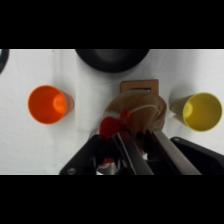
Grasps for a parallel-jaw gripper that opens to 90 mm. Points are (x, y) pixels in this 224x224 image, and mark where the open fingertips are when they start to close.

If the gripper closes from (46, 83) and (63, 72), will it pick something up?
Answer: No

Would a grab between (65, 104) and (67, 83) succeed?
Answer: No

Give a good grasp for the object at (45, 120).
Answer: [[50, 84], [55, 124]]

